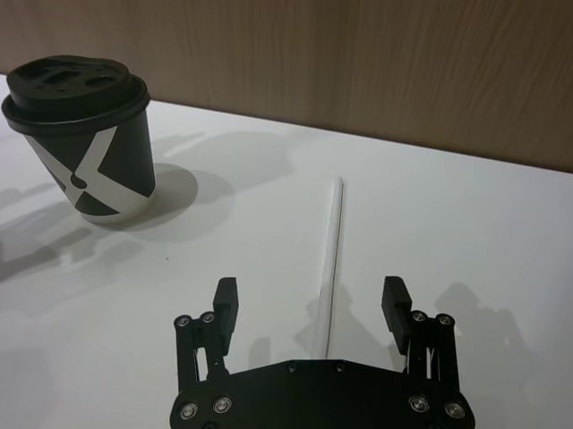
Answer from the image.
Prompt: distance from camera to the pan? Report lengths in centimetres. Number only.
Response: not found

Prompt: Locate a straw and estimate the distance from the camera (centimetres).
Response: <333, 242>, 27.5 cm

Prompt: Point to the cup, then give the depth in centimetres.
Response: <88, 143>, 22.3 cm

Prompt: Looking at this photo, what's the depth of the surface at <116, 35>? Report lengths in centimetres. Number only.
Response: 40.6

